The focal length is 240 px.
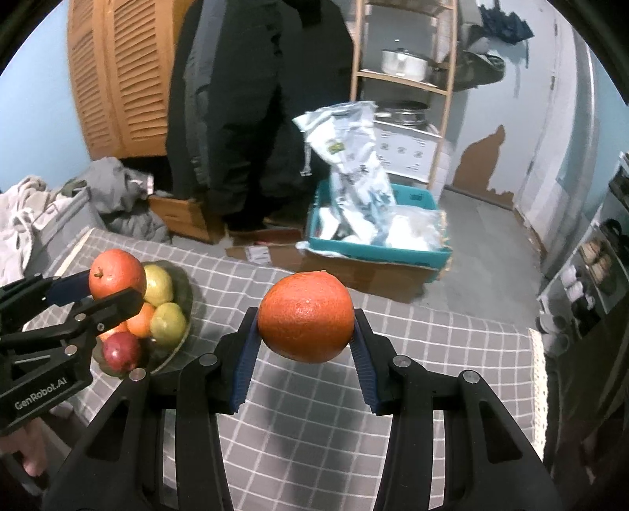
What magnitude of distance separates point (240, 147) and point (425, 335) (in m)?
0.574

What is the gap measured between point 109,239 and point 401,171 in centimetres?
88.9

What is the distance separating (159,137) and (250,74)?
0.463 metres

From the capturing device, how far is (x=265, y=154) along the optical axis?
0.648 metres

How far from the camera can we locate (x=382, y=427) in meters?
0.268

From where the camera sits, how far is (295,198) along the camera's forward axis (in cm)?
69.7

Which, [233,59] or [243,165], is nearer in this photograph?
[233,59]

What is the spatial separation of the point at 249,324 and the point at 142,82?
3.006 ft

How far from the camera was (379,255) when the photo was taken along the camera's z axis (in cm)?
54.0

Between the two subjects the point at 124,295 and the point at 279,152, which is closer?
the point at 124,295

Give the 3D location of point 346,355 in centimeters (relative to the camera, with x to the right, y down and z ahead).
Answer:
(6.5, 15.6, 34.9)

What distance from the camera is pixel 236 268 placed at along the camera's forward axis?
1.445 ft

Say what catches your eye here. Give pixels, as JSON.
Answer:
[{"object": "dark glass bowl", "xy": [185, 291]}]

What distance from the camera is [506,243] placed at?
1083mm

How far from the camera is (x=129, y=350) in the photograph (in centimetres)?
28.2

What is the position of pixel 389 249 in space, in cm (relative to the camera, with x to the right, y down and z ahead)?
(19.3, -1.2, 52.4)

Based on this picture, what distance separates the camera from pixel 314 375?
32.7cm

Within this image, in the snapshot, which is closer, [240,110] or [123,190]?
[240,110]
